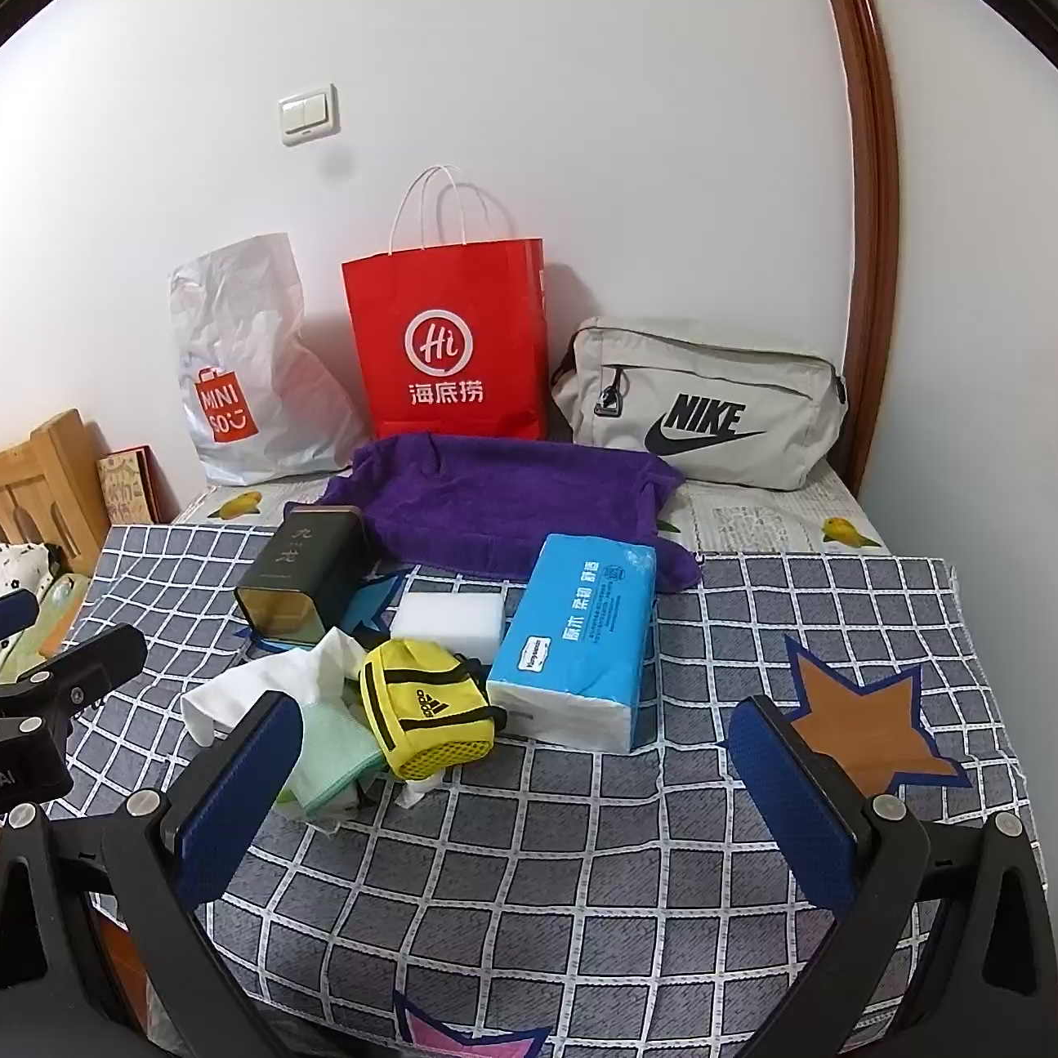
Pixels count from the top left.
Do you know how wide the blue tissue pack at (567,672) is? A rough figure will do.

Approximately 9 centimeters.

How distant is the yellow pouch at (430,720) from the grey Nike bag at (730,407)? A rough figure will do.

Around 47 centimeters.

